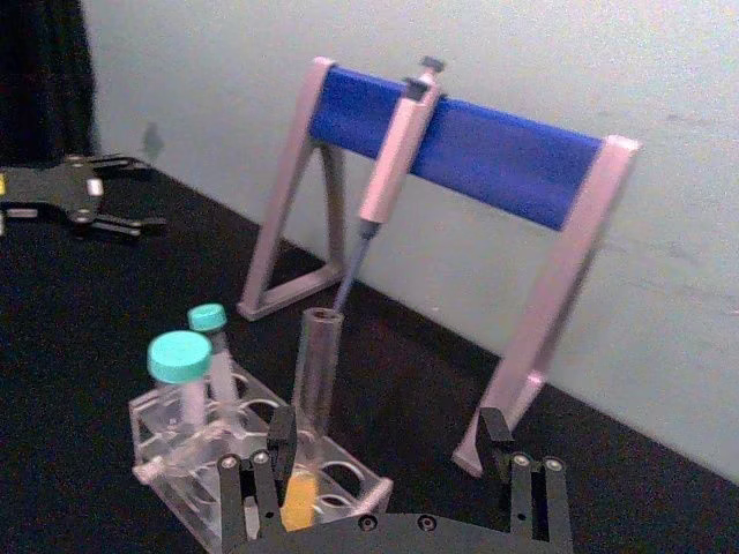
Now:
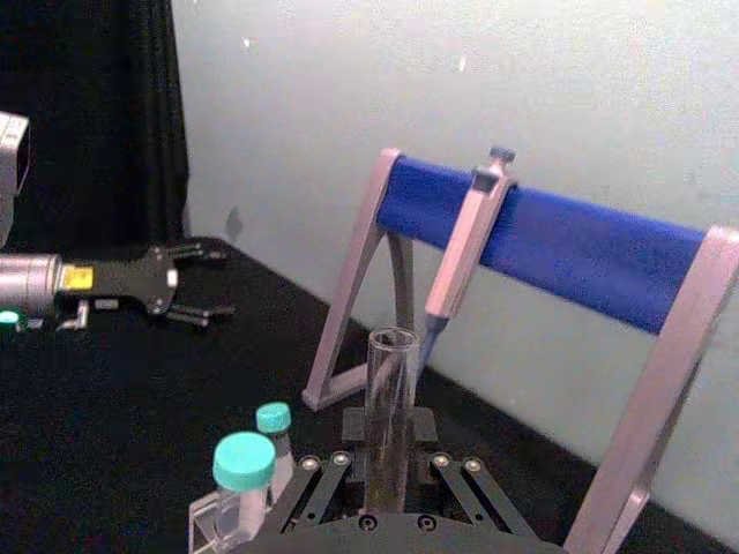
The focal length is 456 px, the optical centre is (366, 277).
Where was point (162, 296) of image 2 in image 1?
[86, 205]
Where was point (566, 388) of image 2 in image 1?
[482, 292]
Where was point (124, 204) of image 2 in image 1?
[15, 115]
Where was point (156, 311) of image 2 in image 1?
[81, 219]
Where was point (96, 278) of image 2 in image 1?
[9, 185]
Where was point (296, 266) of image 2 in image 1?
[222, 184]
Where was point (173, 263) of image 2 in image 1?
[95, 172]
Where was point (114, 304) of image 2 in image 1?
[33, 212]
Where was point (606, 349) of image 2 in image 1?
[518, 255]
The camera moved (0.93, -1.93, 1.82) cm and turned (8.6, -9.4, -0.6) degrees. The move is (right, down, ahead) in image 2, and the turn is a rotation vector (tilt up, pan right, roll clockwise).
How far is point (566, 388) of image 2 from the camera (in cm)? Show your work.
Same point in image 1: (482, 292)
Lens distortion: small
With the camera's turn undone = (482, 292) rotated by (-8.6, 9.4, 0.6) degrees = (568, 366)
Parallax in y = 366 - 388 = -22 px
Pixels from centre = 366 - 277 = 89 px
Depth = (focal length · move down - pixels from centre · move ahead) / parallax = (456 · (-1.93) - 89 · 1.82) / (-22) = (-880.08 - 161.98) / (-22) = -1042.06 / (-22) = 47.4 cm
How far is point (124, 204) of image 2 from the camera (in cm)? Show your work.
Same point in image 1: (15, 115)
Lens distortion: small
With the camera's turn undone = (15, 115) rotated by (-8.6, 9.4, 0.6) degrees = (133, 198)
Parallax in x = 133 - 124 = 9 px, too small to triangulate
Depth by eye ≈ 101.7 cm
